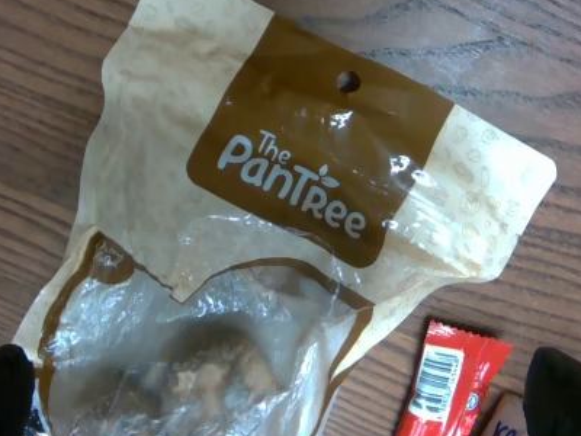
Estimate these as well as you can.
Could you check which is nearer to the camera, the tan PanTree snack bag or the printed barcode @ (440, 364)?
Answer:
tan PanTree snack bag
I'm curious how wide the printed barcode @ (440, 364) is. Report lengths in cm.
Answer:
1.5
